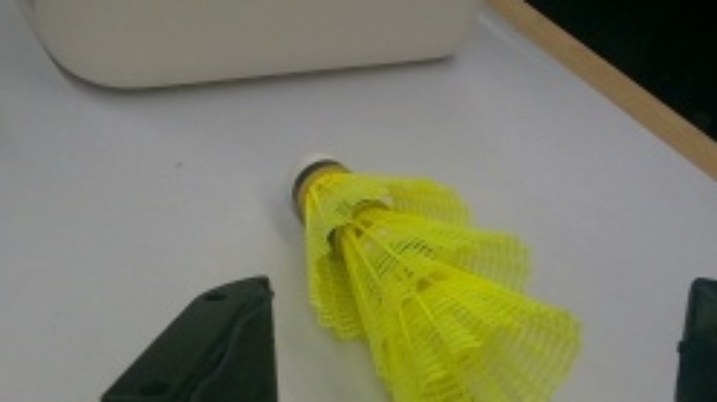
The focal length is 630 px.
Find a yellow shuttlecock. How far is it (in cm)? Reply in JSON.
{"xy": [417, 276], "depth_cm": 19.6}
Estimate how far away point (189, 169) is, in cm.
26.6
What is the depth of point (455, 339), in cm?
17.7
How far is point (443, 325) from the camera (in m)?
0.182
